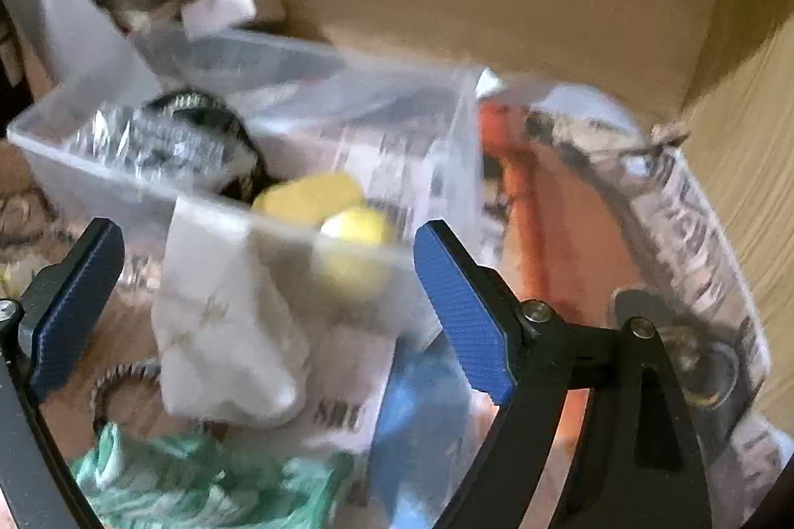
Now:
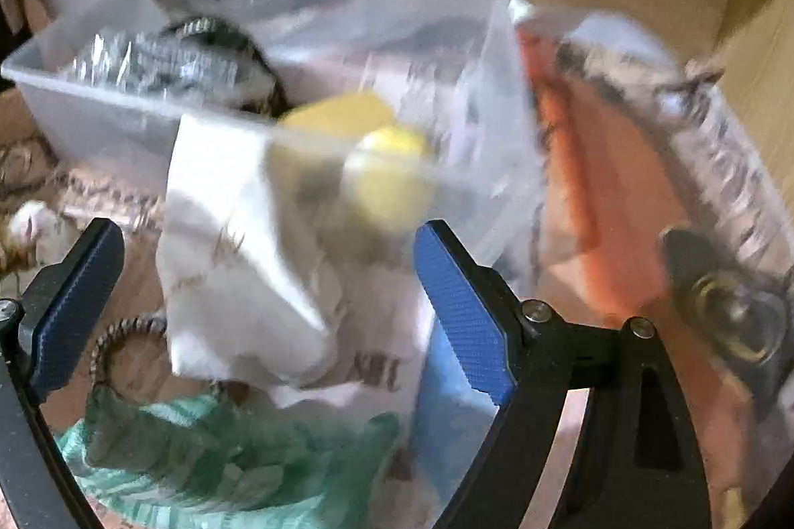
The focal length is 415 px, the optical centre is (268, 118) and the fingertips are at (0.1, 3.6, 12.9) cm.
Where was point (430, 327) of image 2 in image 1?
[387, 378]
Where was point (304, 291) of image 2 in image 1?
[277, 348]
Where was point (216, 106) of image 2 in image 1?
[205, 190]
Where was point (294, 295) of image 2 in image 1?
[269, 350]
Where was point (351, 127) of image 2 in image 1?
[322, 207]
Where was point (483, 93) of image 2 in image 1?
[449, 165]
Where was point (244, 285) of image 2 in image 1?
[227, 341]
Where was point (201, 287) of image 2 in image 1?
[191, 343]
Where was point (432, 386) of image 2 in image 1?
[387, 427]
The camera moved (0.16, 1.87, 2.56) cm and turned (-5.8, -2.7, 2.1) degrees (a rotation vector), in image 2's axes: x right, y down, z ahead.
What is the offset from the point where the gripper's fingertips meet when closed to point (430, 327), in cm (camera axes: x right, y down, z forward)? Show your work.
Match in image 1: (387, 378)
Lens distortion: significant, but it mostly cancels in the depth
Without the rotation = (387, 378) rotated by (5.8, 2.7, -2.1) degrees = (410, 322)
Disparity in x = 410 - 430 = -20 px
Pixels from centre = 410 - 268 = 142 px
Depth = (focal length * move right - pixels from centre * move ahead) / disparity = (415 * 0.16 - 142 * 2.56) / (-20) = (66.4 - 363.52) / (-20) = -297.12 / (-20) = 14.9 cm
Right of the camera ~ 6.8 cm
Down from the camera ~ 8.8 cm
From the fingertips = (right, down, depth) - fingertips = (6.8, 8.8, 14.9) - (0.1, 3.6, 12.9) = (6.7, 5.2, 2.0) cm
Would the fingertips close on that exact spot? no
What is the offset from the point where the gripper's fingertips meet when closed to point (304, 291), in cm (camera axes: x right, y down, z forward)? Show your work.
Match in image 1: (277, 348)
Lens distortion: too large to triangulate
Depth ~ 12.3 cm
Right of the camera ~ 1.1 cm
Down from the camera ~ 5.5 cm
From the fingertips = (right, down, depth) - fingertips = (1.1, 5.5, 12.3) - (0.1, 3.6, 12.9) = (1.0, 1.9, -0.6) cm
Would the fingertips close on that exact spot? maybe
